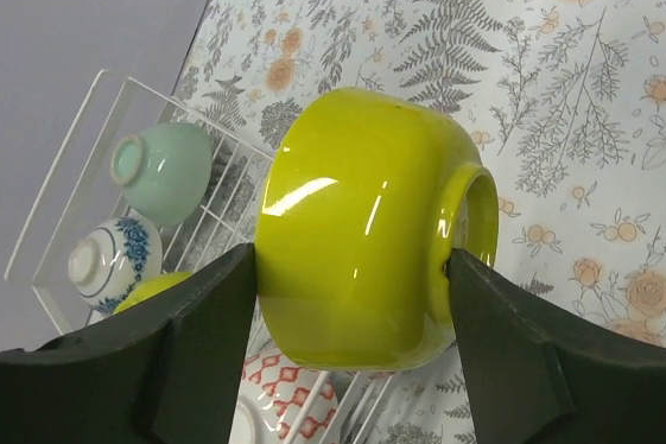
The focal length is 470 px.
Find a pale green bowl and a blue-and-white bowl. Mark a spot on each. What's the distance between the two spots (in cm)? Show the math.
Pale green bowl: pixel (160, 165), depth ≈ 46.0 cm
Blue-and-white bowl: pixel (119, 255), depth ≈ 47.9 cm
Offset in the image plane ≈ 10.5 cm
Depth offset = 47.9 - 46.0 = 1.9 cm
Distance = √(offset in the image plane² + depth offset²) = √(10.5² + 1.9²) = 10.7 cm
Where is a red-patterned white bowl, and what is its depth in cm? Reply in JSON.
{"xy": [274, 388], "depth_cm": 34.3}
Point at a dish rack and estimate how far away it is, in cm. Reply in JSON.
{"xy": [78, 195], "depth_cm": 52.0}
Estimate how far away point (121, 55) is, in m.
0.59
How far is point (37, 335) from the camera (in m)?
0.61
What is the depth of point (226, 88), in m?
0.57
